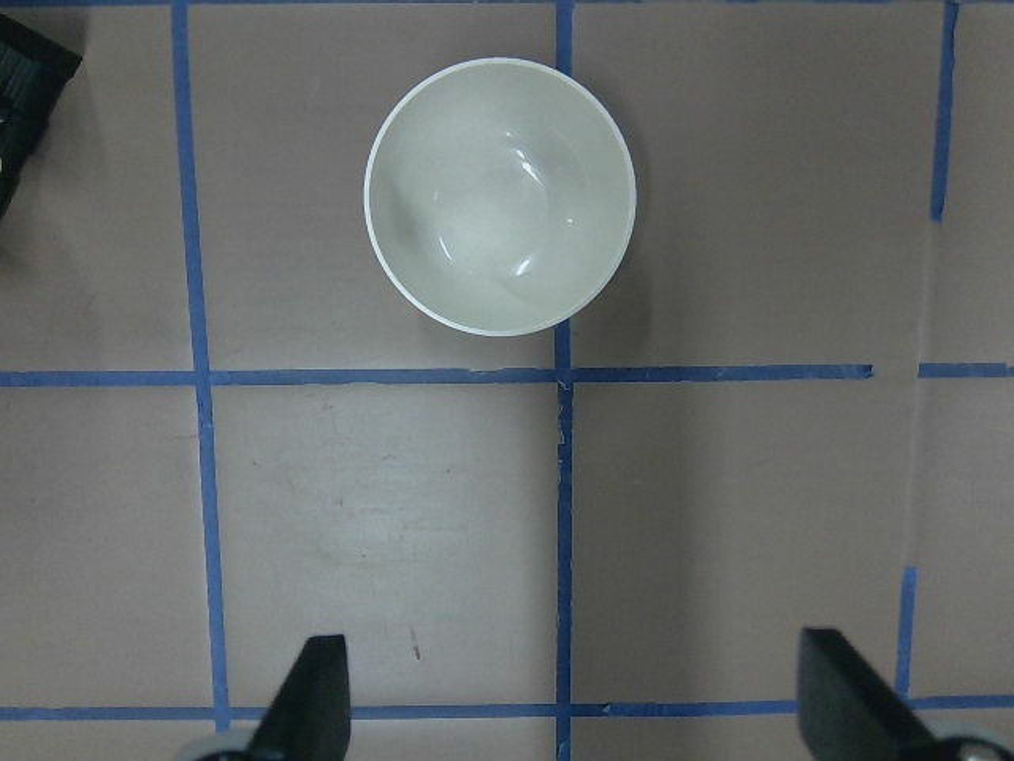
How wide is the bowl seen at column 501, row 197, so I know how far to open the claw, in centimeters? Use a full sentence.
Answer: To fit around the bowl seen at column 501, row 197, the fingers should spread 15.0 centimeters.
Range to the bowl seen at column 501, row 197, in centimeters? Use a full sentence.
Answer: Measured from the camera, the bowl seen at column 501, row 197 is 47.6 centimeters away.
